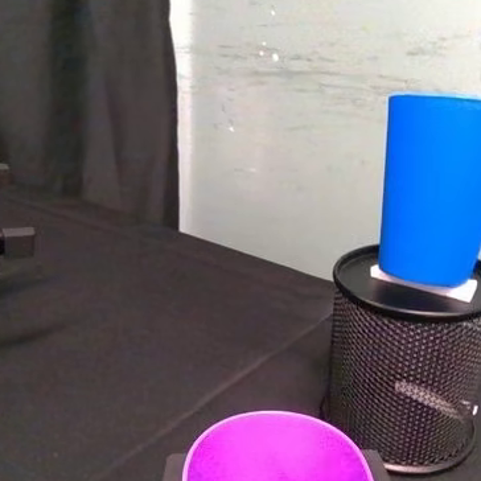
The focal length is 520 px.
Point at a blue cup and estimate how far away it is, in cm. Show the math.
Position in the image: (453, 147)
Endpoints: (444, 286), (461, 98)
Size in the image = √((461 − 444)² + (286 − 98)²) = 189 px
Real size ≈ 8.2 cm
Distance = focal length × real size ÷ size in the image = 520 × 8.2 ÷ 189 = 22.6 cm
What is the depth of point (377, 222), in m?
0.762
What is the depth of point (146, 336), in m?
0.399
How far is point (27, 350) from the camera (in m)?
0.375
